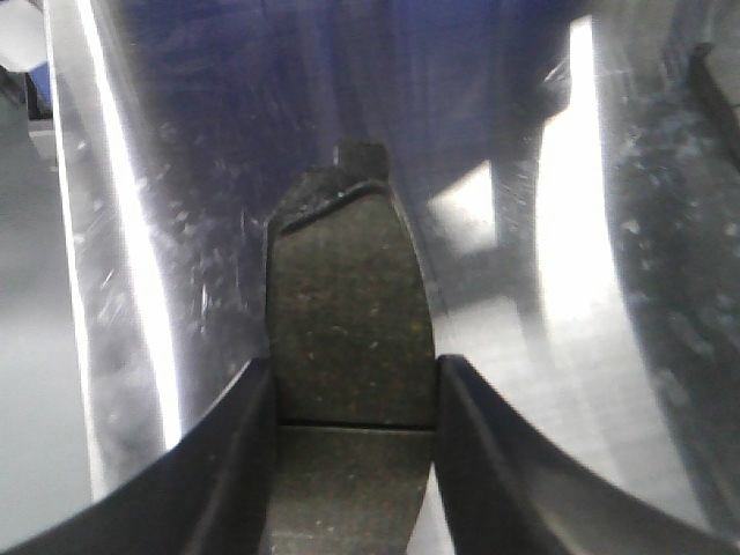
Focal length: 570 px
[request] Find the distance between the surface at (220, 363) and the steel counter seen at (175, 174).
(A) 24.9 centimeters
(B) 11.7 centimeters
(C) 52.6 centimeters
(D) 5.5 centimeters
[reply] (B)
[request] Find the depth of the surface at (263, 100).
(A) 36.5 centimeters
(B) 147.7 centimeters
(C) 73.4 centimeters
(D) 18.1 centimeters
[reply] (A)
[request] Of the two, the surface at (478, 398) and the surface at (220, 363), which one is farther back?
(A) the surface at (220, 363)
(B) the surface at (478, 398)
[reply] (A)
[request] Compare the surface at (96, 397) with the steel counter seen at (175, 174): which one is closer to the camera?
(A) the steel counter seen at (175, 174)
(B) the surface at (96, 397)
[reply] (B)
[request] The surface at (89, 226) — depth?
(A) 32.6 centimeters
(B) 59.7 centimeters
[reply] (A)
[request] How far from the camera would you say the surface at (414, 164) is?
(A) 17.1 centimeters
(B) 8.1 centimeters
(C) 35.9 centimeters
(D) 75.5 centimeters
[reply] (C)
[request] Give me the depth of the surface at (658, 330).
(A) 33.8 centimeters
(B) 19.0 centimeters
[reply] (A)
[request] What is the Euclidean distance between the surface at (414, 164) and the surface at (478, 398)?
(A) 50.9 centimeters
(B) 8.0 centimeters
(C) 14.8 centimeters
(D) 27.4 centimeters
[reply] (D)
